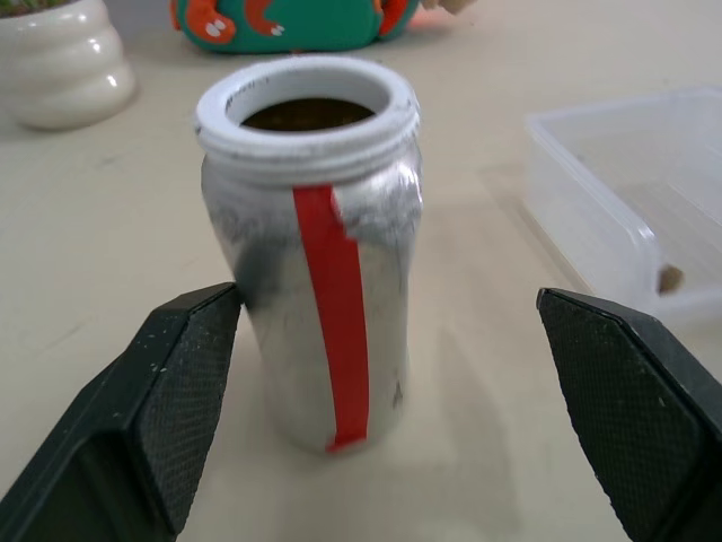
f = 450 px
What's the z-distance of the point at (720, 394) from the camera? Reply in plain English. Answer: The distance from the camera to the point at (720, 394) is 6.0 cm.
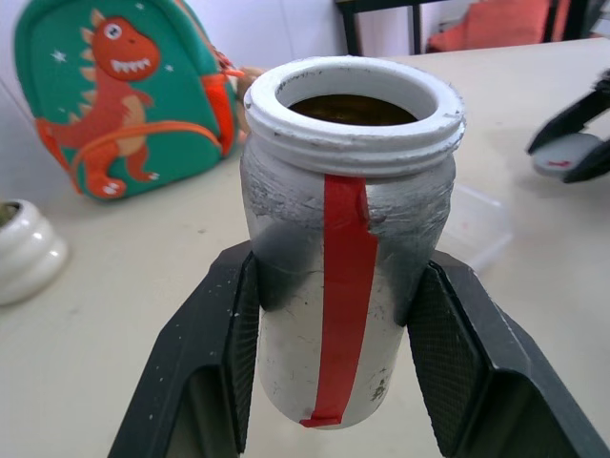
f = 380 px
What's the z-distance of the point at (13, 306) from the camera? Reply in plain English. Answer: The distance from the camera to the point at (13, 306) is 41.6 cm.
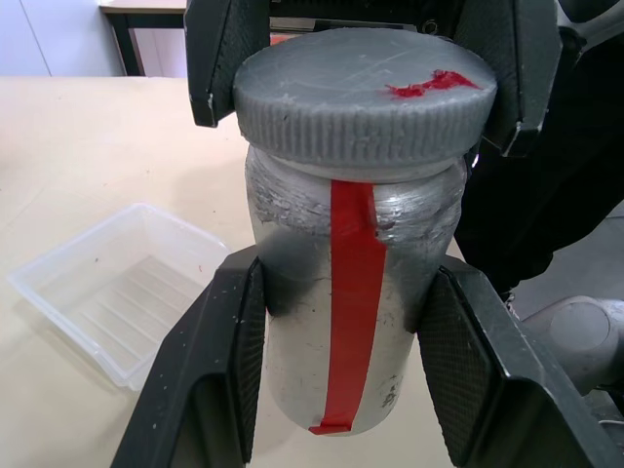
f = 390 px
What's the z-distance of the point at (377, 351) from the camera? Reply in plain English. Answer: The distance from the camera to the point at (377, 351) is 8.6 cm.
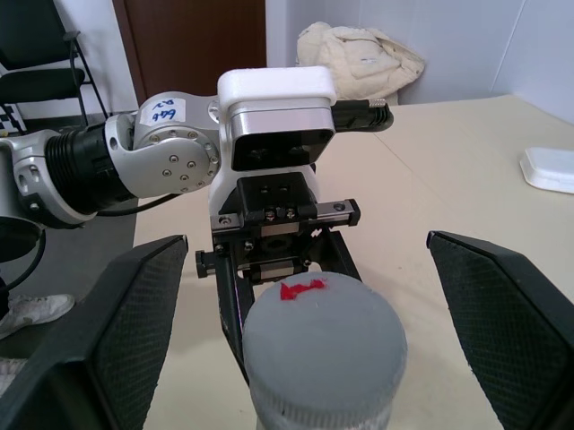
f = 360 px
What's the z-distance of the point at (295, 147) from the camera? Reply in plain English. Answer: The distance from the camera to the point at (295, 147) is 15.3 cm.
